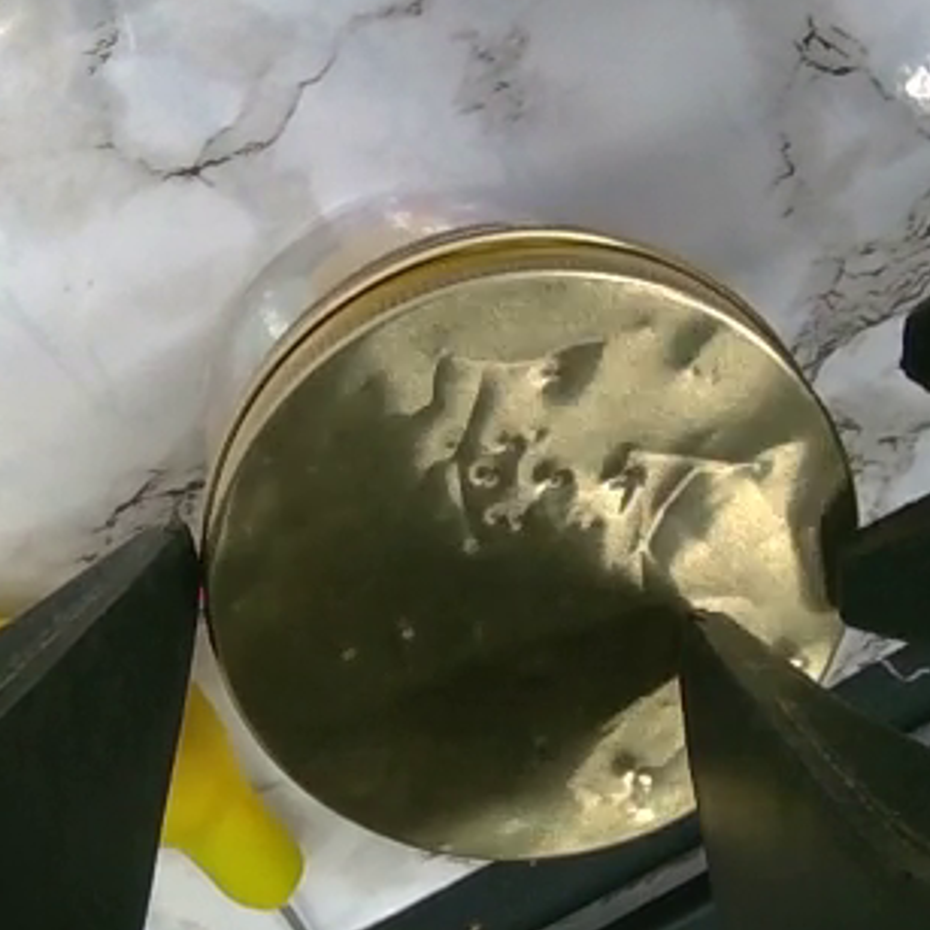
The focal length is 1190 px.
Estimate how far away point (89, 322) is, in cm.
19.0
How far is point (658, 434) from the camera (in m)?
0.144
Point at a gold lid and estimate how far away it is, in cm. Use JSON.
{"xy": [513, 510], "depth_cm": 14.3}
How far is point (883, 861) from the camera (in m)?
0.077
